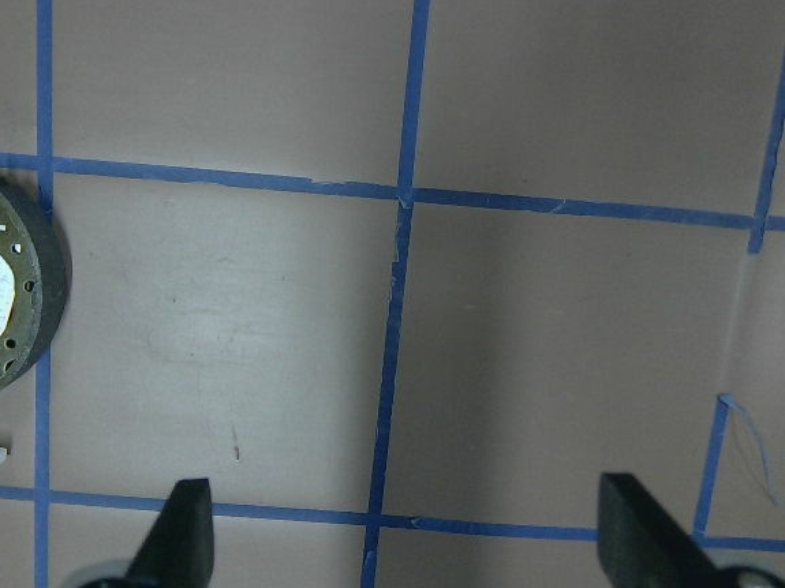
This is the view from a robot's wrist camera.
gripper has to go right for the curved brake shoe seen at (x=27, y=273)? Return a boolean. False
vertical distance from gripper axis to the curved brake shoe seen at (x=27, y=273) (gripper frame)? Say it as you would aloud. Twenty-two millimetres up
